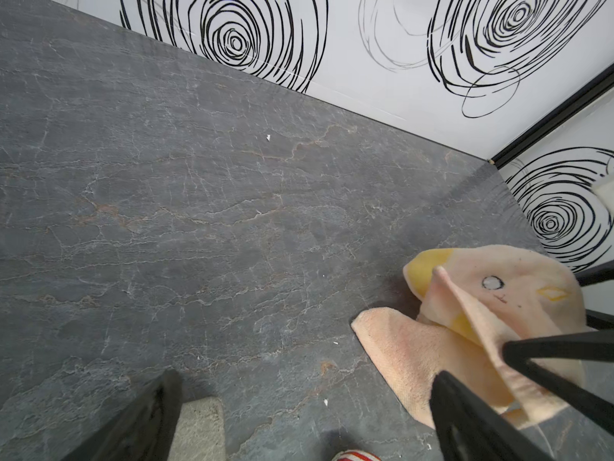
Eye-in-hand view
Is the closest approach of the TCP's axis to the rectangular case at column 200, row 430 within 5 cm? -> nope
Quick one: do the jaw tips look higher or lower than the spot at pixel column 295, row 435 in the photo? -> higher
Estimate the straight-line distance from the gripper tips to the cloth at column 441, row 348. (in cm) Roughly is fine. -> 23 cm
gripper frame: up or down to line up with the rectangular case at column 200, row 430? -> down
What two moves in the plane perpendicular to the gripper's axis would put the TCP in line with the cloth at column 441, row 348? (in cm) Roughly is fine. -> right 14 cm / down 13 cm
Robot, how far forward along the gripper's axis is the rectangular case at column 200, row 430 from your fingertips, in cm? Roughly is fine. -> 4 cm
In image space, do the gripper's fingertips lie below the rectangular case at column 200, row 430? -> nope
